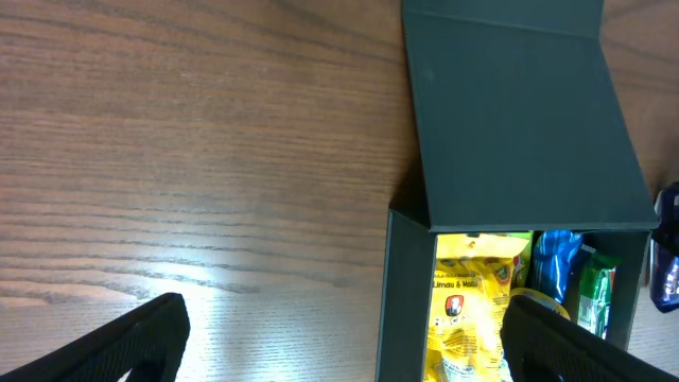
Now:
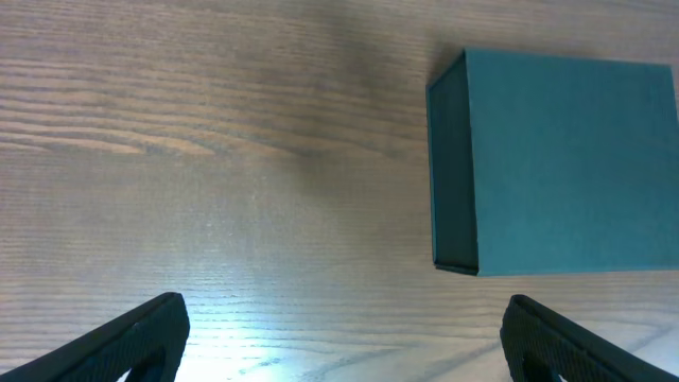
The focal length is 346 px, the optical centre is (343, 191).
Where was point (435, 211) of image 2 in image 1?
[386, 340]
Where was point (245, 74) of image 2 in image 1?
[171, 202]
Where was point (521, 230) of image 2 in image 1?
out of view
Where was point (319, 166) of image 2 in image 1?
[264, 301]
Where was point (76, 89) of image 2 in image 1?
out of view
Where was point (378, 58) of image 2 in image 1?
[338, 171]
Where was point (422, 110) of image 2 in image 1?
[385, 232]
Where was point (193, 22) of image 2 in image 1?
[95, 135]
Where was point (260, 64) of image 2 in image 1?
[189, 187]
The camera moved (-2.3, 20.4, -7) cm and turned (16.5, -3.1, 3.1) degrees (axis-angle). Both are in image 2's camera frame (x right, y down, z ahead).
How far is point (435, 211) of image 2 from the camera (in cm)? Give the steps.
In image 1: (386, 340)
Lens distortion: small
With the camera's turn undone = (386, 340) rotated by (-16.5, 3.1, -3.1) degrees = (428, 478)
Parallax in y = 478 − 211 = 267 px
Pixels from centre = 478 − 191 = 287 px
Depth = (focal length × move down − pixels from centre × move ahead) ÷ parallax = (346 × 20.4 − 287 × (-7)) ÷ 267 = (7058.4 − (-2009)) ÷ 267 = 9067.4 ÷ 267 = 34.0 cm
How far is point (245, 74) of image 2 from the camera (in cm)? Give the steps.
In image 1: (171, 202)
Lens distortion: small
With the camera's turn undone = (171, 202) rotated by (-16.5, 3.1, -3.1) degrees = (189, 313)
Parallax in y = 313 − 74 = 239 px
Pixels from centre = 313 − 191 = 122 px
Depth = (focal length × move down − pixels from centre × move ahead) ÷ parallax = (346 × 20.4 − 122 × (-7)) ÷ 239 = (7058.4 − (-854)) ÷ 239 = 7912.4 ÷ 239 = 33.1 cm
